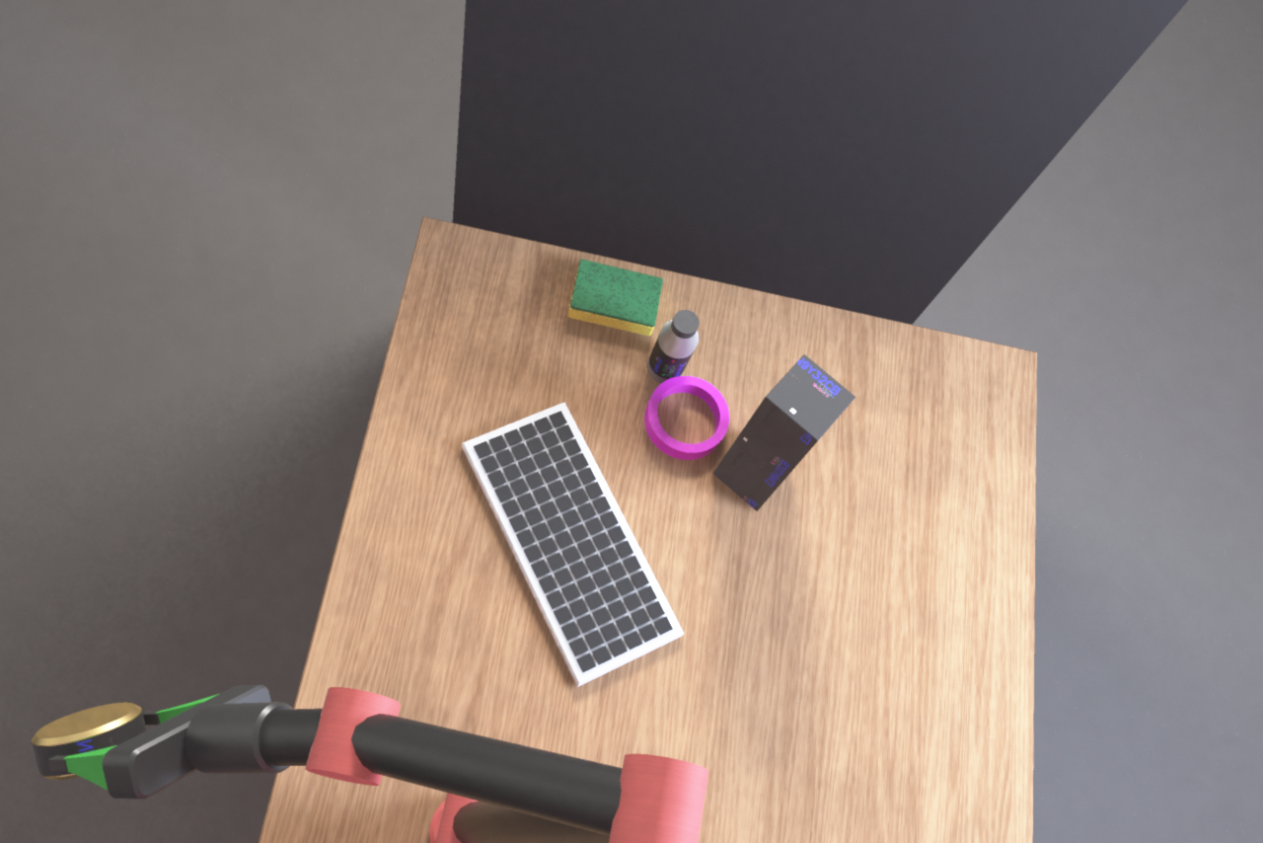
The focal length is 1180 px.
From the lens, the point at (729, 311) is about 1.47 meters away.
From the lens, the sponge at (616, 297) is about 1.42 meters away.
From the lens, the can at (86, 734) is about 0.94 meters away.
From the lens, the bottle at (674, 346) is about 1.34 meters away.
From the lens, the point at (1225, 133) is about 2.80 meters away.
From the lens, the point at (652, 600) is about 1.30 meters away.
Along the camera's viewing axis, the point at (690, 447) is 1.37 meters out.
Comparing the point at (448, 590) and the point at (121, 489), the more distant object is the point at (121, 489).
